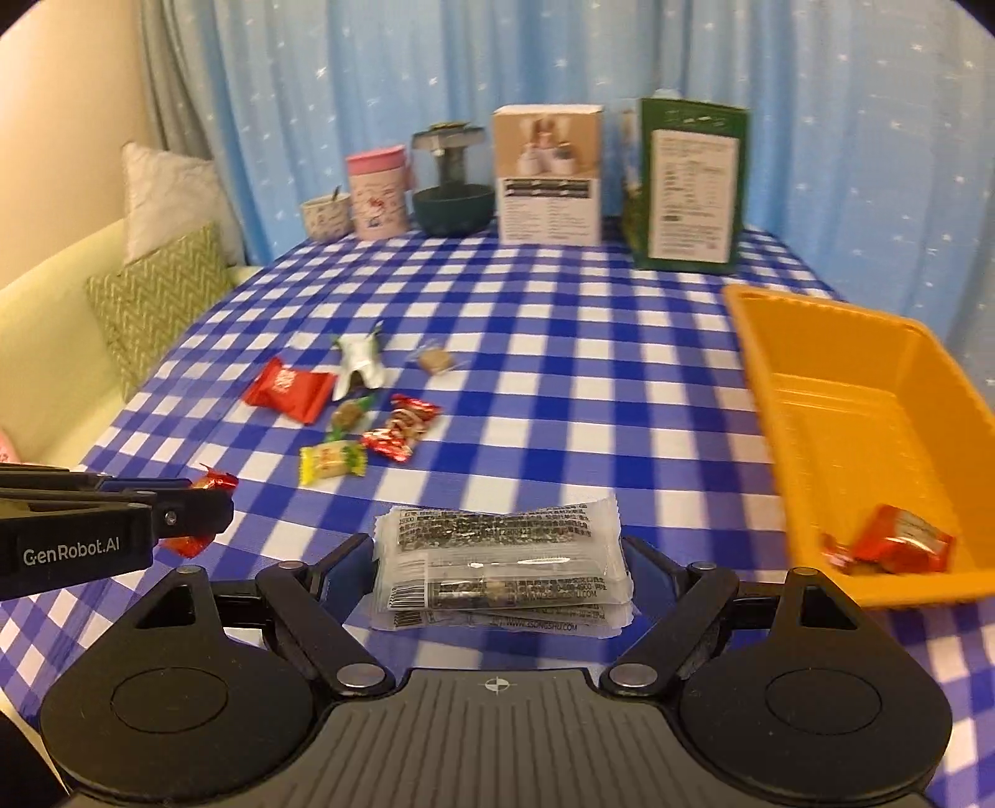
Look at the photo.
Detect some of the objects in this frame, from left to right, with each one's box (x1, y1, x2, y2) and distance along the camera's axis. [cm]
1. green patterned pillow: [85, 224, 233, 400], 90.6 cm
2. yellow wrapped candy: [299, 441, 367, 486], 28.5 cm
3. white patterned cup: [300, 193, 353, 242], 65.3 cm
4. white wrapped candy: [333, 321, 386, 402], 35.4 cm
5. pink cup: [346, 145, 409, 240], 60.1 cm
6. dark green container: [412, 183, 495, 237], 59.7 cm
7. brown and white box: [493, 104, 602, 246], 49.9 cm
8. green box: [622, 98, 749, 275], 41.7 cm

